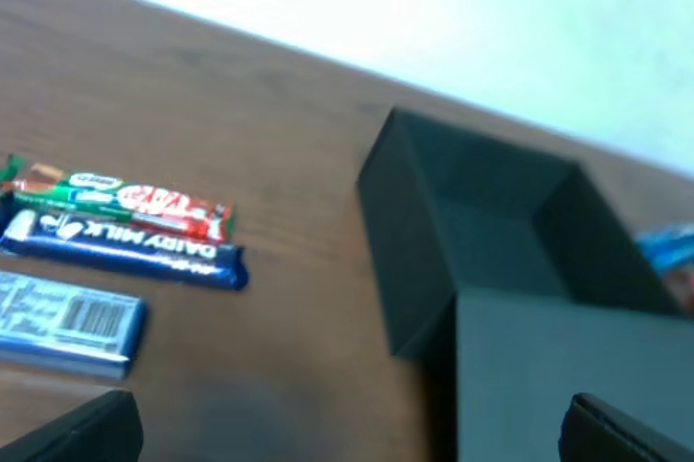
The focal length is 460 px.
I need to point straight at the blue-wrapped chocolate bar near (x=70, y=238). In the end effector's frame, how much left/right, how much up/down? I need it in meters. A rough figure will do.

Left 0.15 meters and down 0.03 meters

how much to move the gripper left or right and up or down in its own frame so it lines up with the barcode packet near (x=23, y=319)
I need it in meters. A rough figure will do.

Left 0.15 meters and down 0.05 meters

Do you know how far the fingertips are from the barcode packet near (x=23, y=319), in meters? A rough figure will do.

About 0.19 meters

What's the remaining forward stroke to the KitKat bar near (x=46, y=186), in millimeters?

About 186 millimeters

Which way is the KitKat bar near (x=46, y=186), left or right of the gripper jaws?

Left

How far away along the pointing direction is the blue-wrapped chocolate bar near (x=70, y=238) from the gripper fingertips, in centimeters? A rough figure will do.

About 16 centimeters

